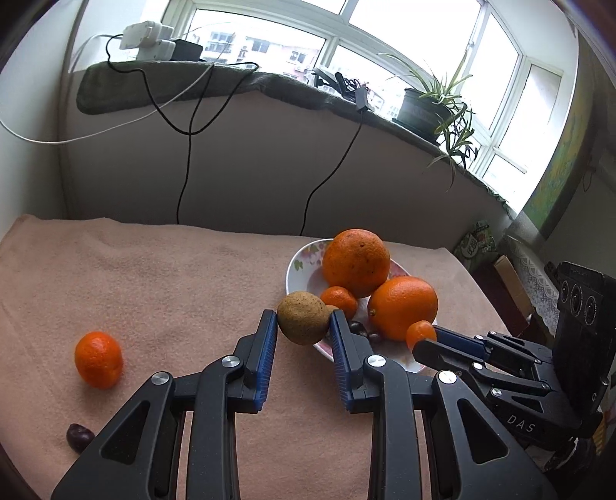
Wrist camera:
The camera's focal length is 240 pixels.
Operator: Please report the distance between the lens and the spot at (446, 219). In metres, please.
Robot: That's 0.642 metres.
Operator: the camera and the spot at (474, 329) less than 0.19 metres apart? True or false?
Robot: false
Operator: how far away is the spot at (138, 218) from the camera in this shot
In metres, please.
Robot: Maybe 0.349 metres.
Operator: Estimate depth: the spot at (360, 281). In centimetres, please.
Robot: Close to 22.3 centimetres.
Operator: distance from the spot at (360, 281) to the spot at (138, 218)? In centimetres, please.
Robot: roughly 38.7 centimetres
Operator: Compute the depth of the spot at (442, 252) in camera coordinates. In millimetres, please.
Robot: That's 461 millimetres.
